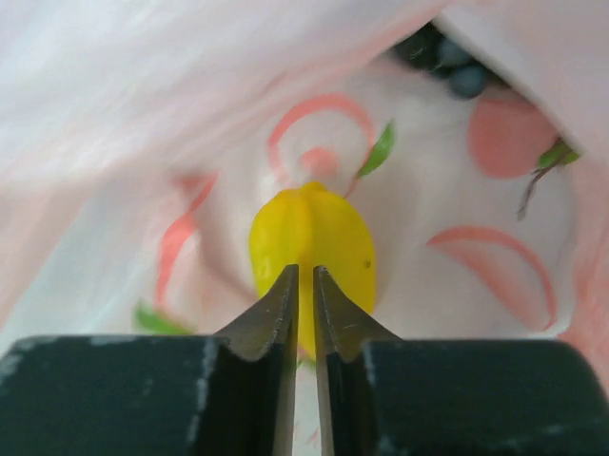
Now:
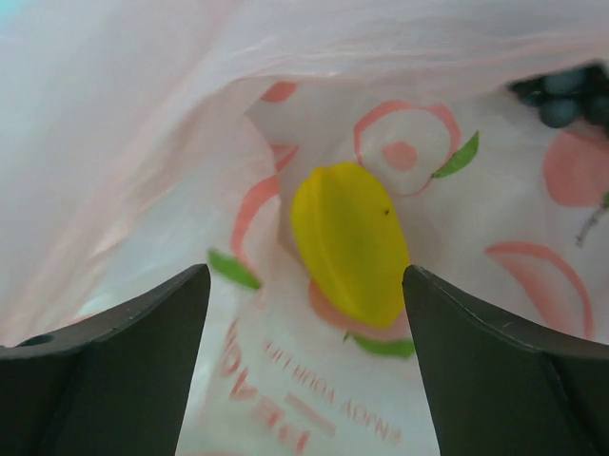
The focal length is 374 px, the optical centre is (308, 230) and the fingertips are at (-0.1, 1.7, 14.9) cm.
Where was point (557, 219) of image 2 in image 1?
[495, 195]
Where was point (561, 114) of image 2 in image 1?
[469, 83]
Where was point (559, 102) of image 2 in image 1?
[463, 71]
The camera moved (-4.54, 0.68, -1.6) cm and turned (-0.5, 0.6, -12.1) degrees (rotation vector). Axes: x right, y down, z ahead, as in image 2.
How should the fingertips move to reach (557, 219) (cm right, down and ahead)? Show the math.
Same point in image 1: (495, 195)
Lens distortion: small
With the camera's turn undone = (495, 195) rotated by (0.5, -0.6, 12.1) degrees = (494, 231)
Disparity in x = 494 - 557 = -63 px
Pixels from centre = 494 - 308 = 186 px
Depth = (focal length × move right - pixels from centre × move ahead) / disparity = (374 × (-4.54) - 186 × (-1.6)) / (-63) = (-1697.96 - (-297.6)) / (-63) = -1400.36 / (-63) = 22.2 cm
Right of the camera ≈ 15.0 cm
Down from the camera ≈ -0.6 cm
Offset = (right, down, depth) - fingertips = (15.0, -0.6, 22.2) - (-0.1, 1.7, 14.9) = (15.1, -2.3, 7.3) cm
Would the fingertips close on that exact spot? no
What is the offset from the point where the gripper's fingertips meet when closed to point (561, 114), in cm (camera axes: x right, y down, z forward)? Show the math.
Same point in image 1: (469, 83)
Lens distortion: small
With the camera's turn undone = (469, 83) rotated by (0.5, -0.6, 12.1) degrees = (492, 117)
Disparity in x = 492 - 561 = -69 px
Pixels from centre = 492 - 308 = 184 px
Depth = (focal length × move right - pixels from centre × move ahead) / disparity = (374 × (-4.54) - 184 × (-1.6)) / (-69) = (-1697.96 - (-294.4)) / (-69) = -1403.56 / (-69) = 20.3 cm
Right of the camera ≈ 13.9 cm
Down from the camera ≈ -6.4 cm
Offset = (right, down, depth) - fingertips = (13.9, -6.4, 20.3) - (-0.1, 1.7, 14.9) = (14.0, -8.1, 5.4) cm
Would the fingertips close on that exact spot? no
